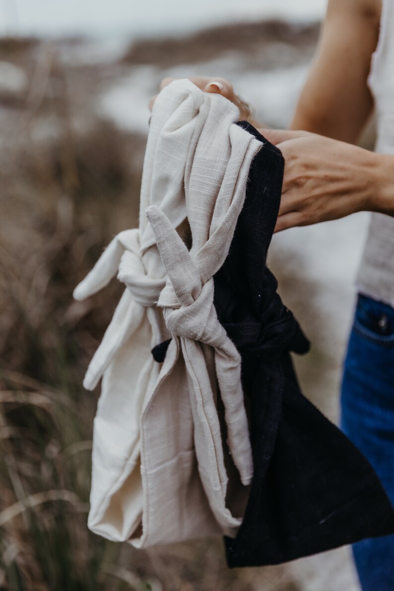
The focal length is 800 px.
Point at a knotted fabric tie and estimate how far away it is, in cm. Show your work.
Position in the image: (202, 328)
Endpoints: (155, 208), (250, 480)
Apparent size = sqrt((250 - 155)^2 + (480 - 208)^2) = 288 px
Actual size: about 28.0 cm
Depth = focal length * actual size / apparent size = 800 * 28.0 / 288 = 77.8 cm
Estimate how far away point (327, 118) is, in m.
1.120
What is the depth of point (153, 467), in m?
0.872
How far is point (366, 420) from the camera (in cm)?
112.5
